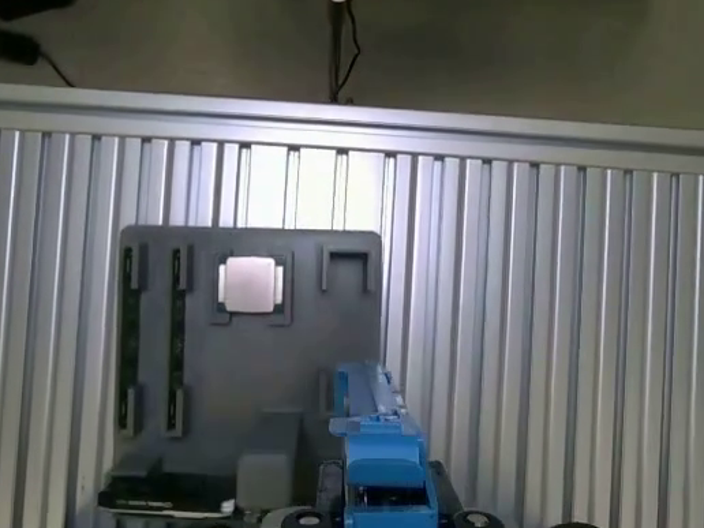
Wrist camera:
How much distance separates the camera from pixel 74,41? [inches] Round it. Roughly 49 in.
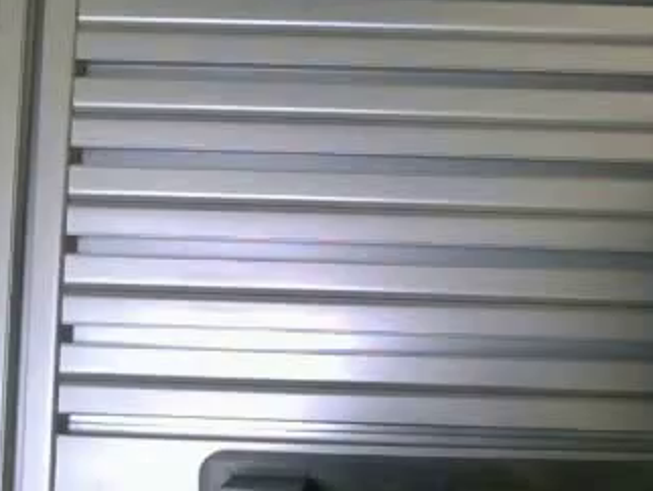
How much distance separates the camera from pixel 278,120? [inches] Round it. Roughly 14 in.
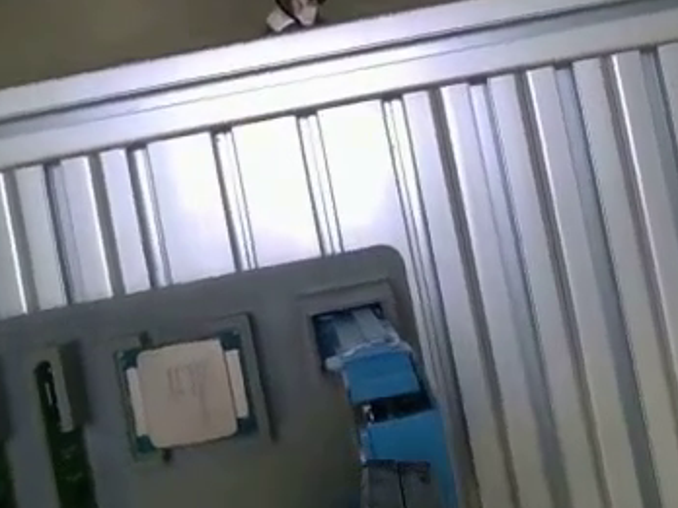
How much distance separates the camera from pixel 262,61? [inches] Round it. Roughly 13 in.
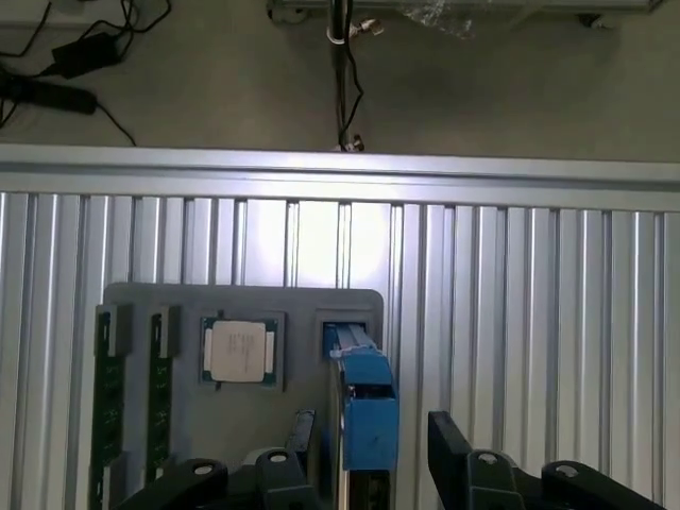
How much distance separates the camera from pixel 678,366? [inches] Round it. Roughly 12 in.
